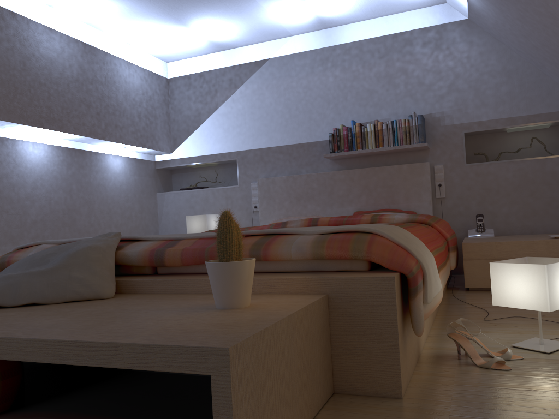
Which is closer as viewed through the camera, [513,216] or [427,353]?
[427,353]

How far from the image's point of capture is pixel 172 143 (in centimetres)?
532

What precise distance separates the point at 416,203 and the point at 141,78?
298 centimetres

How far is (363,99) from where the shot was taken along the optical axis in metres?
4.52

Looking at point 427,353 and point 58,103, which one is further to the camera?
point 58,103

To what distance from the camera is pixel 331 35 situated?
4.64m

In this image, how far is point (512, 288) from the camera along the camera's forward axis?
5.99 feet

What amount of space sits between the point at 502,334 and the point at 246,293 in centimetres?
132

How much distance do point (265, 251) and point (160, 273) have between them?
0.49 meters

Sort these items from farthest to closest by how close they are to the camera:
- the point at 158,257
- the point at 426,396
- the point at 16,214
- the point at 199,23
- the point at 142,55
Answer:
the point at 142,55 > the point at 199,23 > the point at 16,214 > the point at 158,257 > the point at 426,396

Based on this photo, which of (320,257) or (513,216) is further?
(513,216)

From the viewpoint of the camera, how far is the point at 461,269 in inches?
165

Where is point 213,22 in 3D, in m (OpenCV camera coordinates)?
(-0.60, -1.69, 4.36)

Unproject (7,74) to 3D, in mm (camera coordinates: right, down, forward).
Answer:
(-1960, -973, 3487)

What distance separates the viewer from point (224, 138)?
5.08 m

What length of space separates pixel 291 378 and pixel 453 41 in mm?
3875

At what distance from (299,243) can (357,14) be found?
3373 mm

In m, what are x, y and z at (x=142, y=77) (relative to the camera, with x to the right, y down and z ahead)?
(-1.39, -1.34, 4.93)

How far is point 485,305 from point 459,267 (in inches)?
58.6

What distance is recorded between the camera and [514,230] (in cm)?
403

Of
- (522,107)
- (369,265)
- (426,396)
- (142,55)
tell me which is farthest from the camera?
(142,55)

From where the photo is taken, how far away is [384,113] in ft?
14.6

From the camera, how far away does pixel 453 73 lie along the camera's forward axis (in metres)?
4.22
